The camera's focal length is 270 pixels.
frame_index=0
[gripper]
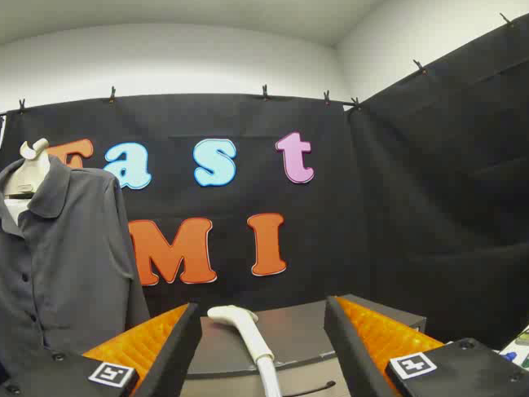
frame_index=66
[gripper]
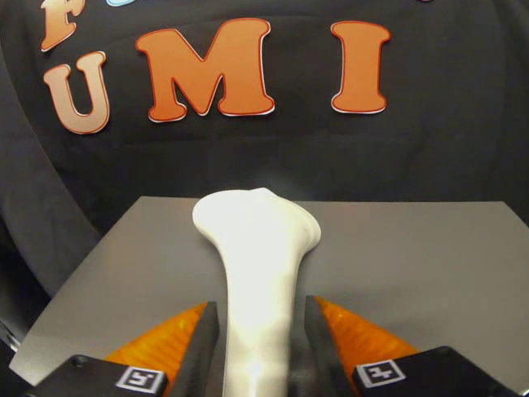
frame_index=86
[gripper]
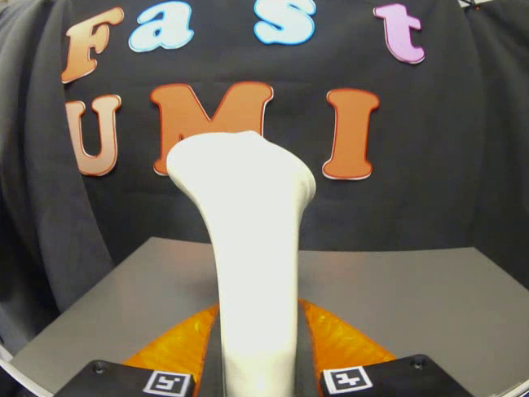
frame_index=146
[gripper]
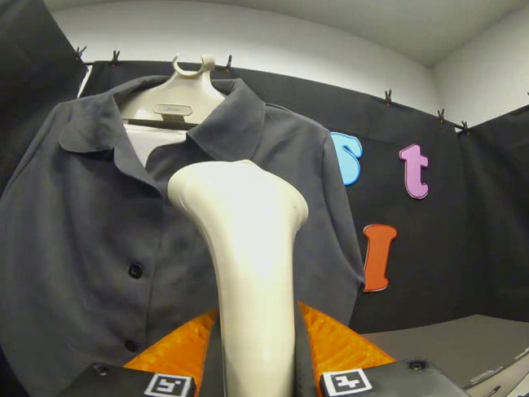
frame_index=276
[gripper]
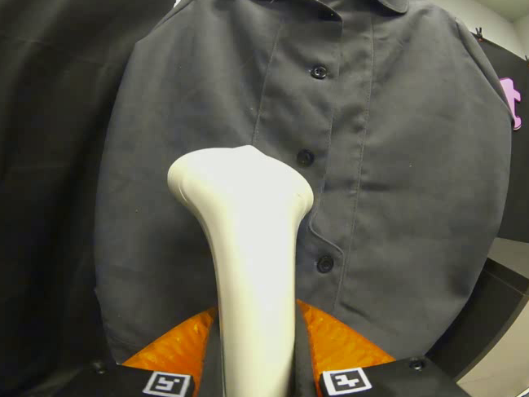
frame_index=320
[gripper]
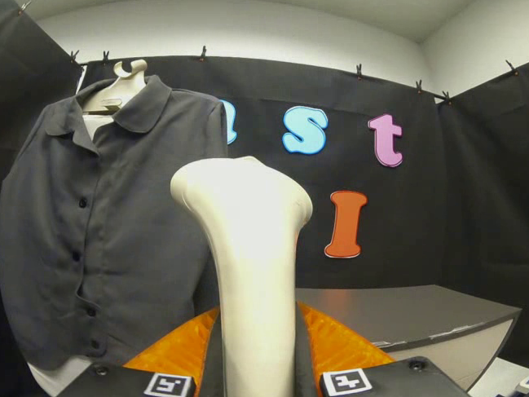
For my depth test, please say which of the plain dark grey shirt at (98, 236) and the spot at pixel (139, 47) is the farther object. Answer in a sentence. It would be the spot at pixel (139, 47).
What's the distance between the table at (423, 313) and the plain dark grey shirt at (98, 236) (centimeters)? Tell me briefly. About 59 cm, straight-line.
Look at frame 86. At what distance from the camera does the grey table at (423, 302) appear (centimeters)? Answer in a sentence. It's roughly 24 cm from the lens.
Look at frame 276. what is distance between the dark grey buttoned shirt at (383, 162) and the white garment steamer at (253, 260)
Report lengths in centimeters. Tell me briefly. Looks like 17 cm.
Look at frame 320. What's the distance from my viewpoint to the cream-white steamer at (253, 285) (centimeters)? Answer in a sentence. Its depth is about 12 cm.
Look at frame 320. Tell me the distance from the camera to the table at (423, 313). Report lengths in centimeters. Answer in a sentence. It's about 39 cm away.
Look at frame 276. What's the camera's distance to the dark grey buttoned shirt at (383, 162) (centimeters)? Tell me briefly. Looks like 23 cm.
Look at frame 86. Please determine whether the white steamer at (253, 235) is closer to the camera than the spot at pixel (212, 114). yes
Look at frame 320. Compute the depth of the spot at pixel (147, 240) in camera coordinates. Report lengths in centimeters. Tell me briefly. Close to 36 cm.
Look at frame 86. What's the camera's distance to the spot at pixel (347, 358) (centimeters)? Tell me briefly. Roughly 8 cm.
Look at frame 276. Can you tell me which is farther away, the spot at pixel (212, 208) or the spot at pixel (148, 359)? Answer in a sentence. The spot at pixel (212, 208) is further.
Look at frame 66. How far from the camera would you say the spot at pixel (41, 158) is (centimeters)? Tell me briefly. 19 cm, roughly.
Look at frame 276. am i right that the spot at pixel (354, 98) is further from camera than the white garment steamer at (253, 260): yes
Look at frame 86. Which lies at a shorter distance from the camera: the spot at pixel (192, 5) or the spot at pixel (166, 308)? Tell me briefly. The spot at pixel (166, 308), by the look of it.
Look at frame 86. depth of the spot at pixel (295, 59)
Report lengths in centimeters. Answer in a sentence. It's about 71 cm away.
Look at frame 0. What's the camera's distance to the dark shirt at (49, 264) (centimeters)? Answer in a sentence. Its depth is about 37 cm.
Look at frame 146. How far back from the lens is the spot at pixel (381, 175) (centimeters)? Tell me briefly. 108 cm, roughly.
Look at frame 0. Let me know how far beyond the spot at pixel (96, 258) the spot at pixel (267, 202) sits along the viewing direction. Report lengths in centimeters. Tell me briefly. 84 cm farther.
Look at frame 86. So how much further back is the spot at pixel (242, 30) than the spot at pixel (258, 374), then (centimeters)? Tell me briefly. Looks like 59 cm.
